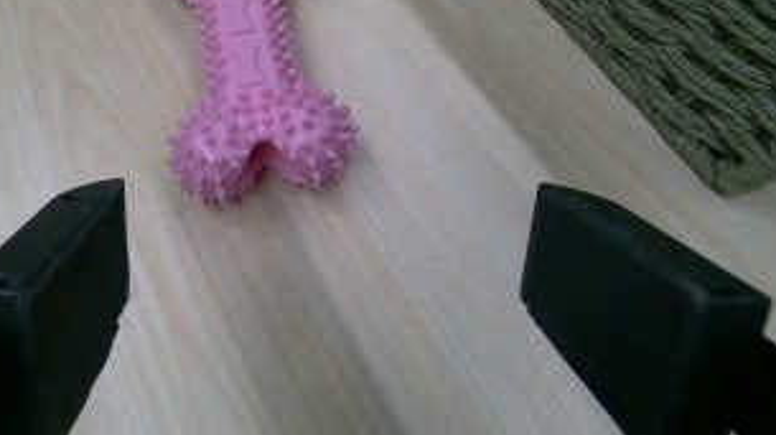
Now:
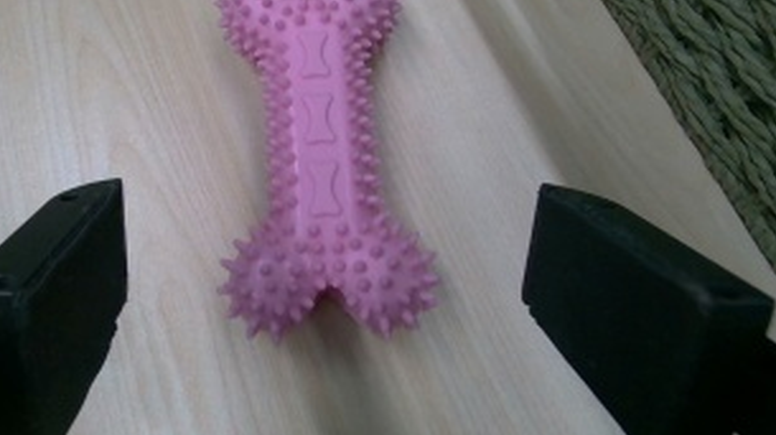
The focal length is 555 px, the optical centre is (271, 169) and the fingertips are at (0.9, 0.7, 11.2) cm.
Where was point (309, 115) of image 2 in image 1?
[230, 14]
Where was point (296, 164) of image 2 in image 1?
[223, 51]
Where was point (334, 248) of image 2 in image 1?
[261, 107]
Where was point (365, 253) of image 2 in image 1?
[287, 106]
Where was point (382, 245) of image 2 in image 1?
[302, 99]
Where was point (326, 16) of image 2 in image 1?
out of view
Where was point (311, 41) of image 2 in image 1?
out of view
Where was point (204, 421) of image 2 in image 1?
[167, 294]
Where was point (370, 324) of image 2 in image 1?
[299, 165]
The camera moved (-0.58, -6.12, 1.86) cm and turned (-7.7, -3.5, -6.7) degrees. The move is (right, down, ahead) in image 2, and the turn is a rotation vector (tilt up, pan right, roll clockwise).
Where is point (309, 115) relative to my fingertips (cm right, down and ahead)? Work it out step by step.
In image 1: (230, 14)
Lens distortion: small
Without the rotation = (230, 14) rotated by (7.7, 3.5, 6.7) degrees = (286, -72)
Shift in y = -72 - 115 = -187 px
Pixels from centre = -72 - 169 = -241 px
Depth = (focal length · move down - pixels from centre · move ahead) / shift = (555 · (-6.12) - (-241) · 1.86) / (-187) = (-3396.6 - (-448.26)) / (-187) = -2948.34 / (-187) = 15.8 cm
Right of the camera = (x - centre x) · depth / focal length = (309 - 271) · 15.8 / 555 = 1.1 cm
Down from the camera = (y - centre y) · depth / focal length = (115 - 169) · 15.8 / 555 = -1.5 cm
From the fingertips = (right, down, depth) - fingertips = (1.1, -1.5, 15.8) - (0.9, 0.7, 11.2) = (0.2, -2.2, 4.6) cm
Between the fingers? no
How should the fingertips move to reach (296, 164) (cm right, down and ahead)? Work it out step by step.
In image 1: (223, 51)
Lens distortion: small
Without the rotation = (223, 51) rotated by (7.7, 3.5, 6.7) degrees = (275, -32)
Shift in y = -32 - 164 = -196 px
Pixels from centre = -32 - 169 = -201 px
Depth = (focal length · move down - pixels from centre · move ahead) / shift = (555 · (-6.12) - (-201) · 1.86) / (-196) = (-3396.6 - (-373.86)) / (-196) = -3022.74 / (-196) = 15.4 cm
Right of the camera = (x - centre x) · depth / focal length = (296 - 271) · 15.4 / 555 = 0.7 cm
Down from the camera = (y - centre y) · depth / focal length = (164 - 169) · 15.4 / 555 = -0.1 cm
From the fingertips = (right, down, depth) - fingertips = (0.7, -0.1, 15.4) - (0.9, 0.7, 11.2) = (-0.2, -0.8, 4.2) cm
Between the fingers? no
